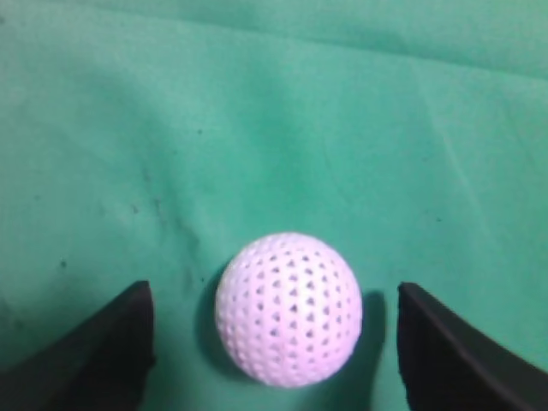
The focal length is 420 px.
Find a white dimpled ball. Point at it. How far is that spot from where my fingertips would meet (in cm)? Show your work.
Where the fingertips would meet: at (271, 278), depth: about 12.1 cm
White dimpled ball: at (288, 309), depth: about 10.2 cm
Forward = object depth - fingertip depth = 10.2 - 12.1 = -1.9 cm
Right of the fingertips: about 0.4 cm
Down from the fingertips: about 0.3 cm
Total distance = sqrt(forward^2 + right^2 + down^2) = sqrt((-1.9)^2 + 0.4^2 + 0.3^2) = 2.0 cm
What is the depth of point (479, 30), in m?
0.13
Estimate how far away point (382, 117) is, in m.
0.14
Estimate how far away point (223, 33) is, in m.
0.13
